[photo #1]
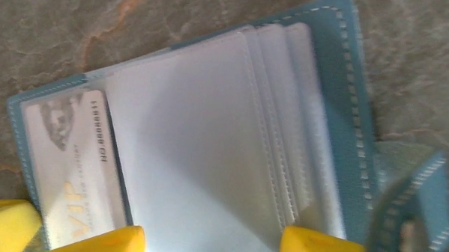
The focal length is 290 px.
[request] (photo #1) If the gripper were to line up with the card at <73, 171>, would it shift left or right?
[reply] Left
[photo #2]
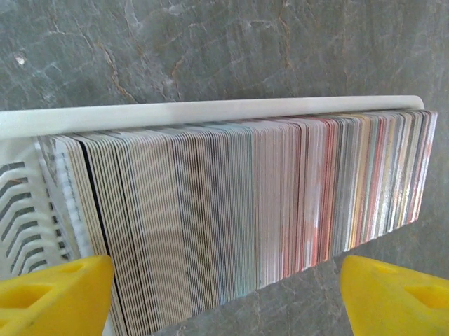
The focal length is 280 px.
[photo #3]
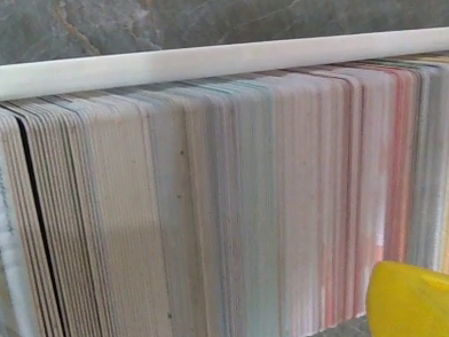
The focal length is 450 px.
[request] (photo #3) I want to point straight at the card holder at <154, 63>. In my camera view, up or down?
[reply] Up
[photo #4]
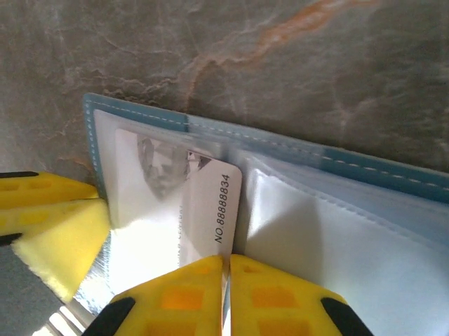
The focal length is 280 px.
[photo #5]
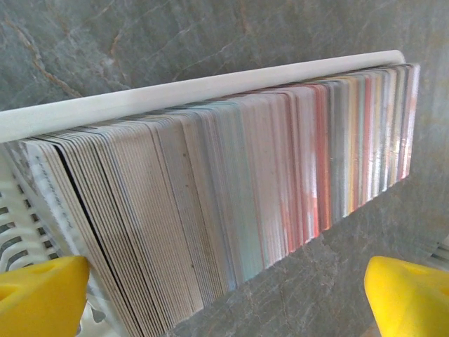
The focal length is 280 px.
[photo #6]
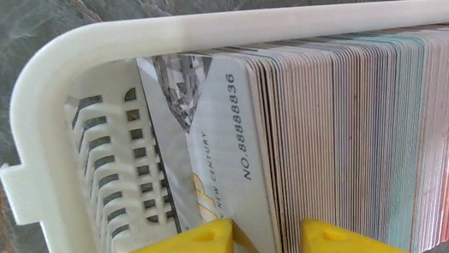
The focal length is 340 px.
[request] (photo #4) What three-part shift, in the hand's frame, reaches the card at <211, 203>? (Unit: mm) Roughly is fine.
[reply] 6 mm to the left; 23 mm up; 5 mm forward
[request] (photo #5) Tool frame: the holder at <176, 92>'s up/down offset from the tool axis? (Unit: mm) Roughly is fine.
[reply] 52 mm up
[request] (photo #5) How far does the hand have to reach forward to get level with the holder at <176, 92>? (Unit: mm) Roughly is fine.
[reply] 37 mm
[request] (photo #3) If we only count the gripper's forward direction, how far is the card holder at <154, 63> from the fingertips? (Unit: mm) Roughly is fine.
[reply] 43 mm
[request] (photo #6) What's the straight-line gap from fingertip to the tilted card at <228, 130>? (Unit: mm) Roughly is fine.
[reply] 34 mm
